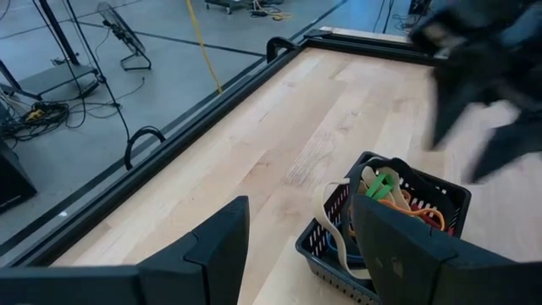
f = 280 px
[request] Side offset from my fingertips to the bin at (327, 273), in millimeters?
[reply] 35 mm right
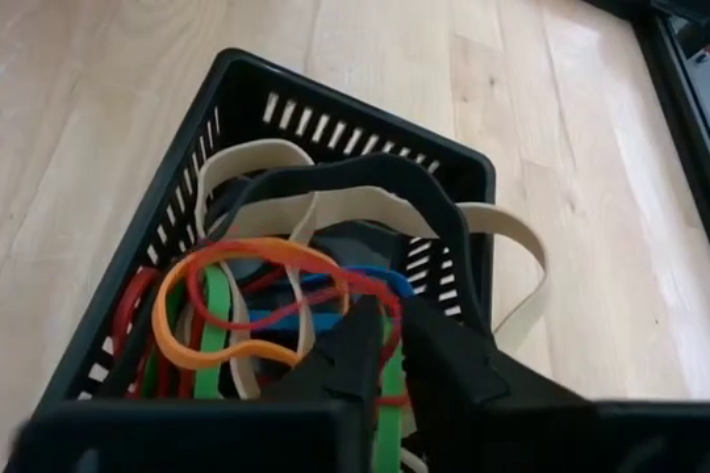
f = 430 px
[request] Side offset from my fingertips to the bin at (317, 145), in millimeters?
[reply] 22 mm left
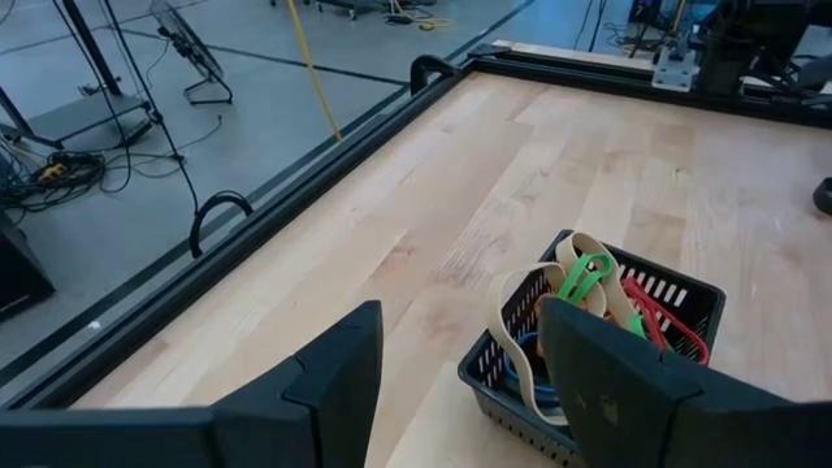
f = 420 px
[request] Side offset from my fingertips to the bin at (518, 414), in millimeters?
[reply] 40 mm right
